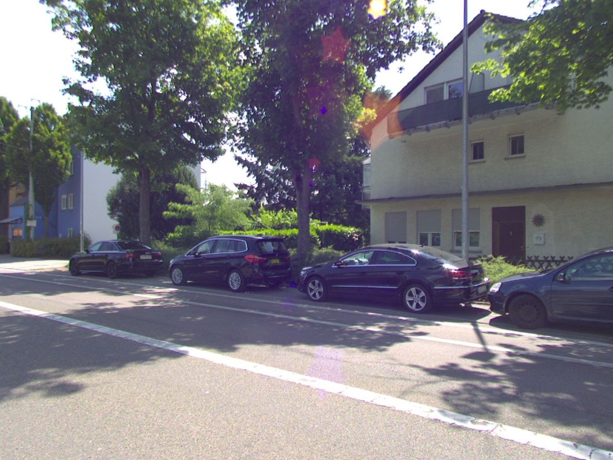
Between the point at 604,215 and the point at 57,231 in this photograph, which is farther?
the point at 57,231

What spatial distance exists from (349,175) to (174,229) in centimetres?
1620

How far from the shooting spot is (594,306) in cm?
787

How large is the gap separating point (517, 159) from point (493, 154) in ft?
3.22

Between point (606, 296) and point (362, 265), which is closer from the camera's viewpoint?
point (606, 296)

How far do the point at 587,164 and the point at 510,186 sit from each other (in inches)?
107

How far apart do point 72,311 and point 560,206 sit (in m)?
16.0

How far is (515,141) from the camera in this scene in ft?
67.9

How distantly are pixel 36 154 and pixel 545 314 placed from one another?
3460cm

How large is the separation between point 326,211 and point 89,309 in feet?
103

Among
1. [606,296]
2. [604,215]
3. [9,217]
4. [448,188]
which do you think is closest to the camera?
[606,296]

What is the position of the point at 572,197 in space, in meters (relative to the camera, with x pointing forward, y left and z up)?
(17.00, -9.34, 1.12)

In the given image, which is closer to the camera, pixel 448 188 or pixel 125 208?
pixel 448 188

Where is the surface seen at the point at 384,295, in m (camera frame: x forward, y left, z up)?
(10.44, -1.69, -1.38)

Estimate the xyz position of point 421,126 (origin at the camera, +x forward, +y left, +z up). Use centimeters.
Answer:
(1998, -476, 420)

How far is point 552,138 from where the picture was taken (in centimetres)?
1752

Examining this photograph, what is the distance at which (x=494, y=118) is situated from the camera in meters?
17.9

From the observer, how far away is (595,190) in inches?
648

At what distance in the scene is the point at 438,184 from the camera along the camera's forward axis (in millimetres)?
20989

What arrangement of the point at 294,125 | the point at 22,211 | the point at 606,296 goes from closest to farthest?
the point at 606,296, the point at 294,125, the point at 22,211

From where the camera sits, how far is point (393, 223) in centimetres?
2281

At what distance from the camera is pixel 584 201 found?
16743 mm

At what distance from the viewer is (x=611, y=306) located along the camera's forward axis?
7785mm
